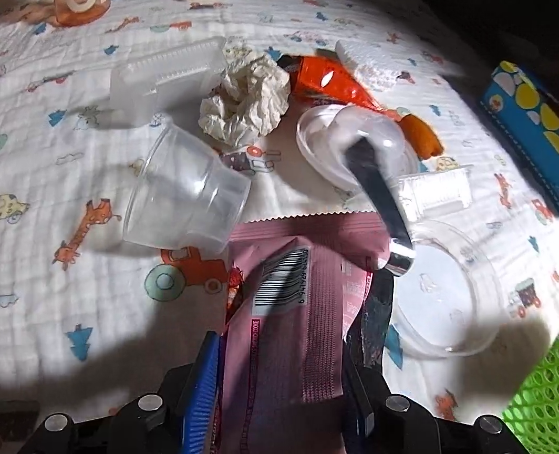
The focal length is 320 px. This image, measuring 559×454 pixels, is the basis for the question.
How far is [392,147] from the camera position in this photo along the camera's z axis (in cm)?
20.6

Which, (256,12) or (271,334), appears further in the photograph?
(256,12)

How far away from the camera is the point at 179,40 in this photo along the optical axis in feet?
0.921

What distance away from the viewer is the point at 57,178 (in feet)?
0.585

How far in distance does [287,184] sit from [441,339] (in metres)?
0.143

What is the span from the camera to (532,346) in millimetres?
191

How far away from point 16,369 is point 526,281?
376mm

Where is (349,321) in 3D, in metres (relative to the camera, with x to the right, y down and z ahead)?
(0.025, 0.034, 0.111)

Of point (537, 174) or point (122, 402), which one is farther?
point (537, 174)

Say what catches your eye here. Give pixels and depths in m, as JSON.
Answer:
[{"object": "cloth", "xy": [9, 246], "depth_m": 0.148}]

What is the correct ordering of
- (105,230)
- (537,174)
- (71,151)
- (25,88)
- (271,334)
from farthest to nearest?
(537,174)
(25,88)
(71,151)
(105,230)
(271,334)

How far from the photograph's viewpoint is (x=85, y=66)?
0.240m

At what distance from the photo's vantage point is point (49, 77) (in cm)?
22.6

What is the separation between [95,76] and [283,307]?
264 mm

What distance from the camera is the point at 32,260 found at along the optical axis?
0.148 metres

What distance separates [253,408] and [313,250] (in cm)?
6.5

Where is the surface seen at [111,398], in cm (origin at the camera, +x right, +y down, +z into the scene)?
(-8.2, 8.1, 12.6)

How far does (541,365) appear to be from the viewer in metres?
0.183
